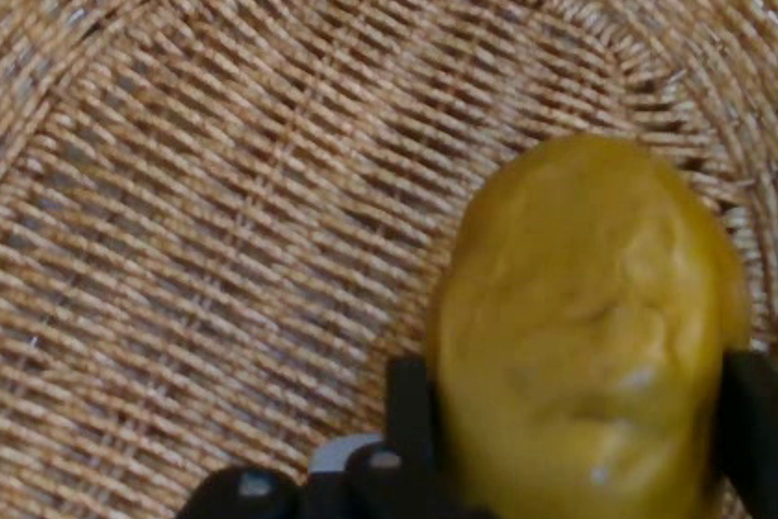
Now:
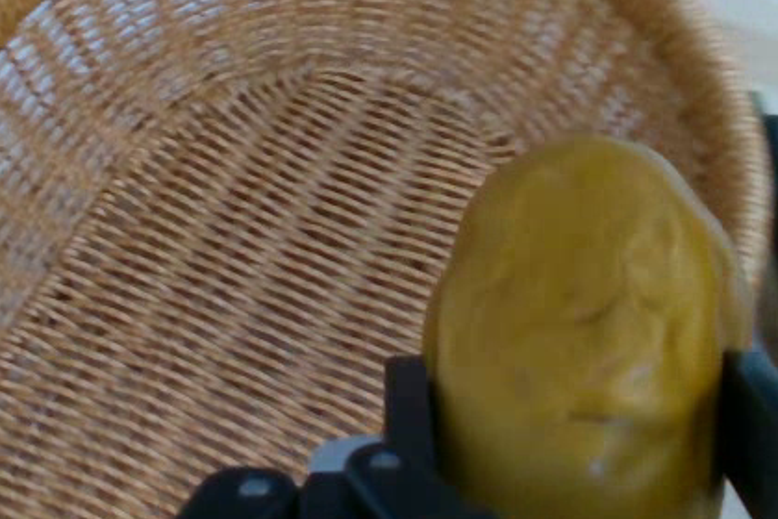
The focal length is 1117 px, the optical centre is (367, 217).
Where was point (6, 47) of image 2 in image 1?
out of view
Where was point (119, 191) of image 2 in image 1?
[64, 134]
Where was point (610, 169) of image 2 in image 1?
moved
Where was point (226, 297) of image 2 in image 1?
[234, 312]
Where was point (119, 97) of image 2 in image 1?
out of view
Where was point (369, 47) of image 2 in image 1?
out of view
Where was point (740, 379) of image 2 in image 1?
on the gripper
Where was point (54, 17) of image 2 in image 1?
out of view
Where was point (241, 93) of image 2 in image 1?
out of view
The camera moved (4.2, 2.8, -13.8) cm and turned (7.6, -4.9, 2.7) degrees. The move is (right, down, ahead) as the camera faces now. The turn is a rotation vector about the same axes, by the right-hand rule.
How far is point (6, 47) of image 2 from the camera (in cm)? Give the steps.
In image 1: out of view, so can't triangulate
Depth ~ 37.9 cm
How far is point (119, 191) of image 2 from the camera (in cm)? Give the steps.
In image 1: (64, 134)
Lens distortion: small
Without the rotation = (64, 134) rotated by (-7.6, 4.9, -2.7) degrees = (165, 294)
Parallax in y = 294 - 191 = 103 px
Pixels from centre = 294 - 217 = 77 px
Depth = (focal length * move down - pixels from centre * move ahead) / parallax = (1117 * 2.8 - 77 * (-13.8)) / 103 = (3127.6 - (-1062.6)) / 103 = 4190.2 / 103 = 40.7 cm
